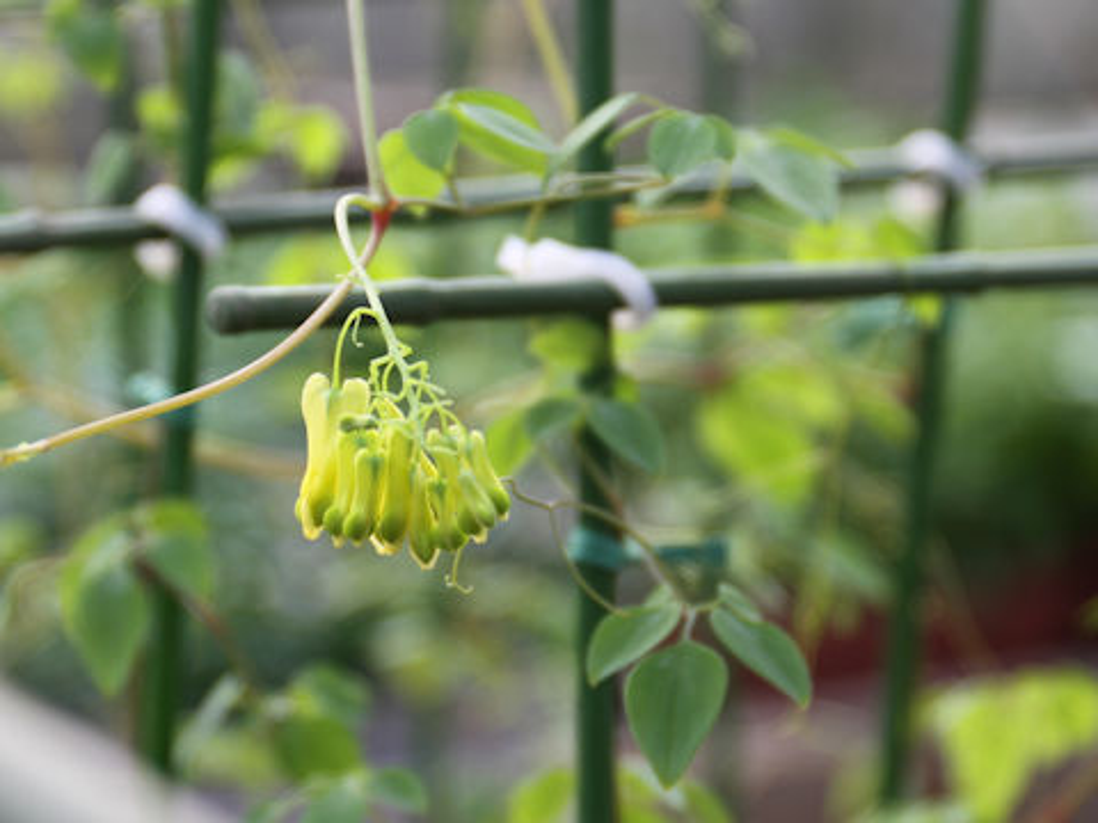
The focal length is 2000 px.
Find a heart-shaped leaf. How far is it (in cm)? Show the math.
Position in the image: (675, 705)
Opposite edges: (659, 780), (691, 643)
Span in pixels = √((691 - 659)² + (780 - 643)²) = 141 px
Real span ≈ 3.3 cm
Depth = focal length · real span / span in pixels = 2000 · 3.3 / 141 = 46.8 cm
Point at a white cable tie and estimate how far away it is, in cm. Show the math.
Position in the image: (582, 268)
Opposite edges: (502, 245), (657, 300)
Span in pixels = √((657 - 502)² + (300 - 245)²) = 164 px
Real span ≈ 4.3 cm
Depth = focal length · real span / span in pixels = 2000 · 4.3 / 164 = 52.4 cm
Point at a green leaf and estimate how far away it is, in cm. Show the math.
Position in the image: (104, 604)
Opposite edges: (99, 524), (110, 693)
Span in pixels = √((110 - 99)² + (693 - 524)²) = 169 px
Real span ≈ 4.9 cm
Depth = focal length · real span / span in pixels = 2000 · 4.9 / 169 = 58.0 cm
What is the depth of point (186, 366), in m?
0.60
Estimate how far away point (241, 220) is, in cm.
63.0
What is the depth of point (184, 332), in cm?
60.3
